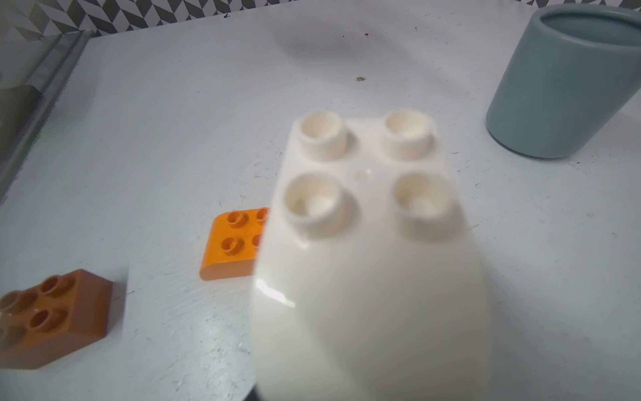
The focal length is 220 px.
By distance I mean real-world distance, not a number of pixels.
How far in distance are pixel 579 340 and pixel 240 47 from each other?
16.68 inches

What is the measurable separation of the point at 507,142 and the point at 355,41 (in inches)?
9.69

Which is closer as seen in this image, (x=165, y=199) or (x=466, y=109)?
(x=165, y=199)

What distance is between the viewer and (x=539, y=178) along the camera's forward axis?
0.538 feet

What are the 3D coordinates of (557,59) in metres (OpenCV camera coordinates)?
(0.131, -0.082, 0.131)

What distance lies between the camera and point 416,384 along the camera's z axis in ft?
0.220

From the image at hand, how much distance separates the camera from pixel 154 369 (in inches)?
4.14

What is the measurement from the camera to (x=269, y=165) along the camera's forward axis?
18.1 cm

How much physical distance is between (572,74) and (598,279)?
0.363 ft

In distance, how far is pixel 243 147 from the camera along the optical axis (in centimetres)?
19.4

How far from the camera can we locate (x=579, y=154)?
17.6 cm

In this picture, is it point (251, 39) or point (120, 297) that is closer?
point (120, 297)

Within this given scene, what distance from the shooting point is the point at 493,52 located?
287 mm

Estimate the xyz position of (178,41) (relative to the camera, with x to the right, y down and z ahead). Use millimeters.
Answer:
(-232, -233, 334)

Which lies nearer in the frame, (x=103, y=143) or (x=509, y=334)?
(x=509, y=334)

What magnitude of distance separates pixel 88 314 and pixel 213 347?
63 mm

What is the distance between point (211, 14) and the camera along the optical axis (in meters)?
0.424
